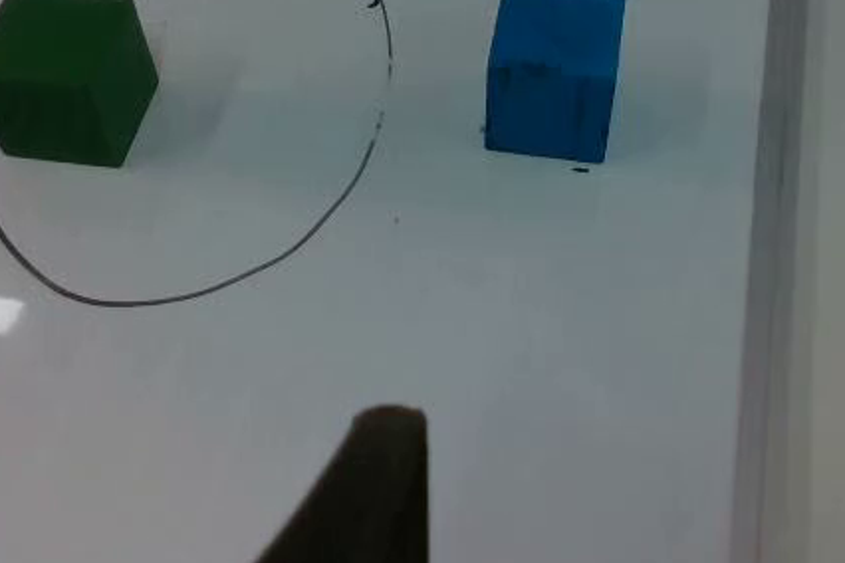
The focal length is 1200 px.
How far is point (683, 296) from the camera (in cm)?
44.2
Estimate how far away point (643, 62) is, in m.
0.520
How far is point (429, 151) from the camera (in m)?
0.488
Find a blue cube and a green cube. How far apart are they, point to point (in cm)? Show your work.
Blue cube: at (558, 32), depth ≈ 45.9 cm
Green cube: at (60, 72), depth ≈ 44.9 cm
Offset across the image ≈ 18.5 cm
Depth offset = 45.9 - 44.9 = 1.0 cm
Total distance = √(offset across the image² + depth offset²) = √(18.5² + 1.0²) = 18.5 cm
